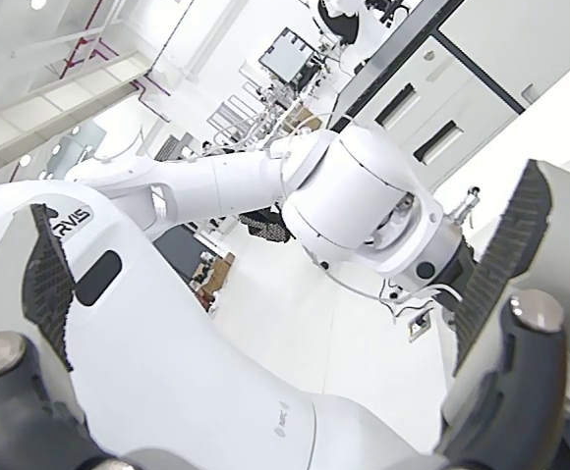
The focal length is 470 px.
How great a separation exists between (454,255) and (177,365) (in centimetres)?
26.4

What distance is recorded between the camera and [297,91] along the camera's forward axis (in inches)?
182.40

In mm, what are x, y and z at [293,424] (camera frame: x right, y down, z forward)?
(4, 187, 491)

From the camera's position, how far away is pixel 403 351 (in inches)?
78.54

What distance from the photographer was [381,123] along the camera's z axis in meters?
1.051

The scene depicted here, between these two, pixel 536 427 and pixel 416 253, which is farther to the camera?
pixel 416 253

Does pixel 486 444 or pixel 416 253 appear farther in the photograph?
pixel 416 253

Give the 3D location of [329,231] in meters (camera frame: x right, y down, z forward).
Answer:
(0.032, -0.003, 0.383)

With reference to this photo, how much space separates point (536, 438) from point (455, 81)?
1.025 m

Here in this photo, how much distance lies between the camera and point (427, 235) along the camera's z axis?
0.369m

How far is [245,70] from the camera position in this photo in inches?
216.18

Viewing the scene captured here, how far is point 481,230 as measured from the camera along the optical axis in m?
0.697

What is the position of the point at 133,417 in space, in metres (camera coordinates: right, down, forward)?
(-0.125, 0.146, 0.399)

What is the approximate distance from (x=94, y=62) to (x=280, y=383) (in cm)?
655.8

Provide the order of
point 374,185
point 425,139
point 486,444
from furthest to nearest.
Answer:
point 425,139 > point 374,185 > point 486,444

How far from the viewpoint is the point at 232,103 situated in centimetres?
545.4

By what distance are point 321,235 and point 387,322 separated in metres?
1.950

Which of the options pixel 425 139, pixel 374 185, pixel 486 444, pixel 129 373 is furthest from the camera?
pixel 425 139

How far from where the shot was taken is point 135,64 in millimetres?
6008

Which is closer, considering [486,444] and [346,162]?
[486,444]

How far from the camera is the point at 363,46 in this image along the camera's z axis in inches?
81.45

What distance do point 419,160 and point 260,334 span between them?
2.713 metres

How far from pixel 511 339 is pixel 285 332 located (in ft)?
10.821
